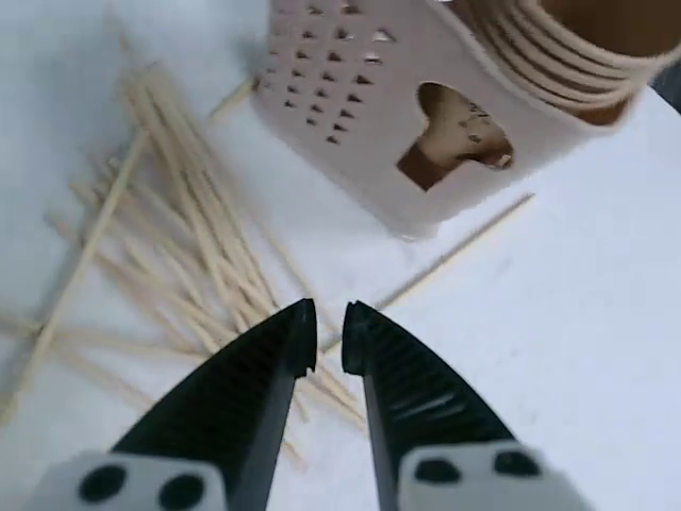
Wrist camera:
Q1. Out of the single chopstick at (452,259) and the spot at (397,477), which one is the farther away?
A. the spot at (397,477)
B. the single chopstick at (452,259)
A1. B

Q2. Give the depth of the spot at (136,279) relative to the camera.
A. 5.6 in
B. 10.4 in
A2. B

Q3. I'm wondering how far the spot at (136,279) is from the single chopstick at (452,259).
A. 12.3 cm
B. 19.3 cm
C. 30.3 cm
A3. B

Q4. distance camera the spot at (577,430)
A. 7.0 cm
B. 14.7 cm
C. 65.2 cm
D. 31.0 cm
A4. D

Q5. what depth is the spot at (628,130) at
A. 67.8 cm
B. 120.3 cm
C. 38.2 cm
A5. C

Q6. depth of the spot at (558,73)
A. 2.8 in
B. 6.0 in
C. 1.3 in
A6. B

